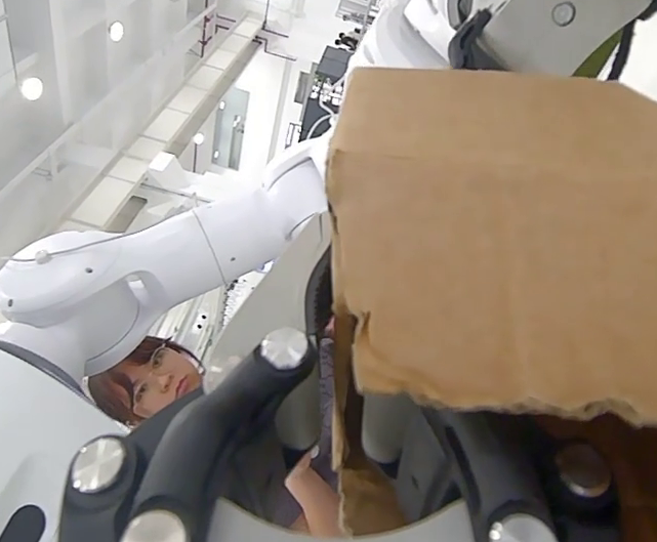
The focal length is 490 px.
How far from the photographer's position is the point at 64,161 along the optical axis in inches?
210.70

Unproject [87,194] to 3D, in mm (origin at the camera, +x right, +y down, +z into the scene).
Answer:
(-2763, -885, 5572)

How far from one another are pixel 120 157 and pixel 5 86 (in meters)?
1.630

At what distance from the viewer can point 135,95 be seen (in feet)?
19.837

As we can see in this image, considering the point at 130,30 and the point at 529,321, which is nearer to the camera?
the point at 529,321

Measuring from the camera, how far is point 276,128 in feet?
21.272

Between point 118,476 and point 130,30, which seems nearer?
point 118,476

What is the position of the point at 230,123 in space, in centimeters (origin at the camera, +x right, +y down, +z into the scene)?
(-137.9, -199.4, 643.2)

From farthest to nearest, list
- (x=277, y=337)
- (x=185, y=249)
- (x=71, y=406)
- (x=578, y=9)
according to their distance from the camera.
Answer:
(x=185, y=249) → (x=71, y=406) → (x=578, y=9) → (x=277, y=337)

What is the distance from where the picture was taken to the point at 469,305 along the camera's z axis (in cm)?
6.2

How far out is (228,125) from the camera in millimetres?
6437

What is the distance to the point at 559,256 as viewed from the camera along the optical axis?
0.064 m

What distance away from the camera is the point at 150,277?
47.7 cm

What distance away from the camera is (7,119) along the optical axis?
4.652 m

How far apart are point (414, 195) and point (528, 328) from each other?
0.024 metres

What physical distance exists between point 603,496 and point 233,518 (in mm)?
49

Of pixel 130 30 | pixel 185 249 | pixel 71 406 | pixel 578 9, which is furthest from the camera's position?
pixel 130 30

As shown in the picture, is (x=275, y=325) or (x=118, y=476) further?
(x=275, y=325)

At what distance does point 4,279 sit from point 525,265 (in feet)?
1.761

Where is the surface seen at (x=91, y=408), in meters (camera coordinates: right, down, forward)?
(-0.188, 0.106, 0.404)

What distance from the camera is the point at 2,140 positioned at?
467.4cm

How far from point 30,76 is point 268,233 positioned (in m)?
5.510

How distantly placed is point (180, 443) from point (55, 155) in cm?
611.7
